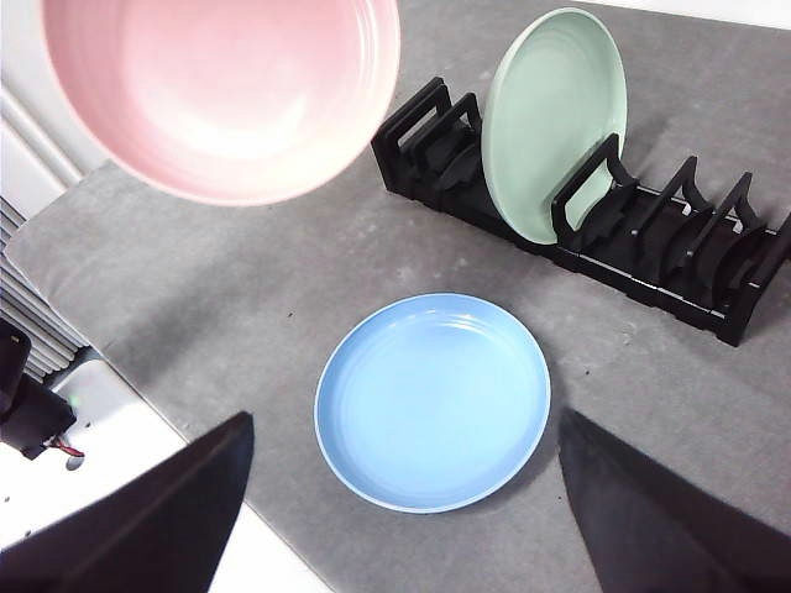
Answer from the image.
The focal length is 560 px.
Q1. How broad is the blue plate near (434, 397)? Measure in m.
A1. 0.196 meters

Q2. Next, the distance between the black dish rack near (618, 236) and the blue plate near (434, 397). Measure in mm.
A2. 230 millimeters

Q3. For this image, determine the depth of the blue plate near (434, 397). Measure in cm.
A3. 47.7 centimeters

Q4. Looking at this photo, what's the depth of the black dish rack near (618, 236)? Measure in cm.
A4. 52.2 centimeters

